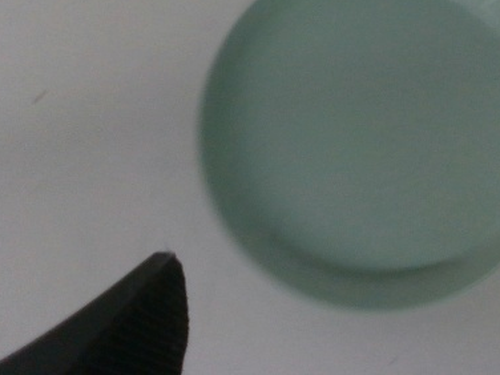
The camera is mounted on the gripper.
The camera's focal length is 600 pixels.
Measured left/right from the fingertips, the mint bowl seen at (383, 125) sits 21 millimeters right.
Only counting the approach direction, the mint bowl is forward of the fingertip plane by 204 millimeters.
